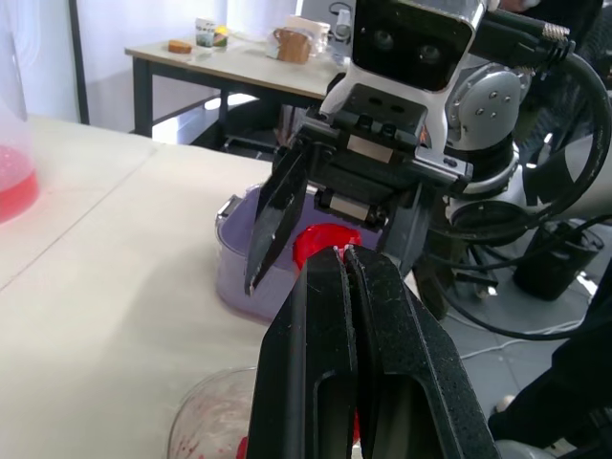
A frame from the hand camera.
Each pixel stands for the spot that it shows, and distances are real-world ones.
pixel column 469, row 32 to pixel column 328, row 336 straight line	4.4 inches
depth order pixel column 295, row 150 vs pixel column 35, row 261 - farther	pixel column 35, row 261
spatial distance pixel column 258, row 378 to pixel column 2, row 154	17.8 inches
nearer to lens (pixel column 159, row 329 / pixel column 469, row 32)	pixel column 469, row 32
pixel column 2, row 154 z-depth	14.9 inches
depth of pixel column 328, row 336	2.4 inches
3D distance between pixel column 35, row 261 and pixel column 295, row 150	13.0 inches
